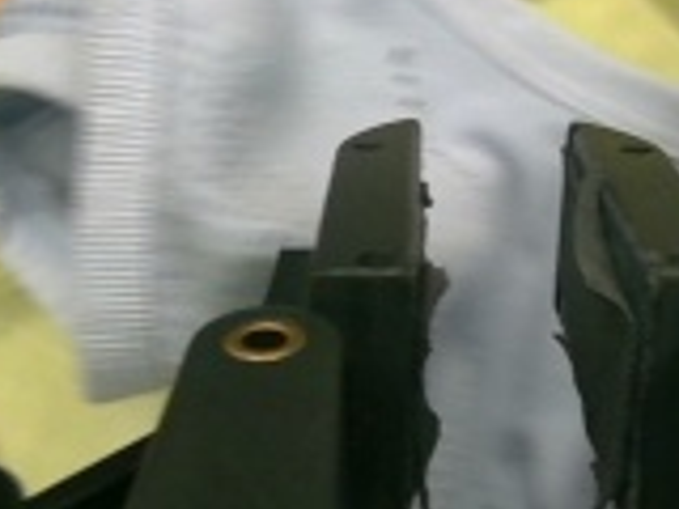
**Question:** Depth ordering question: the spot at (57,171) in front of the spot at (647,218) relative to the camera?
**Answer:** No

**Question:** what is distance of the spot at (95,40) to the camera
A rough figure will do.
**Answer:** 157 millimetres

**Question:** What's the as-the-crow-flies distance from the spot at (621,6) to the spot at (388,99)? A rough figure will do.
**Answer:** 86 millimetres

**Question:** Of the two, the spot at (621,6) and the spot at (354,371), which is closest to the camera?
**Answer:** The spot at (354,371)

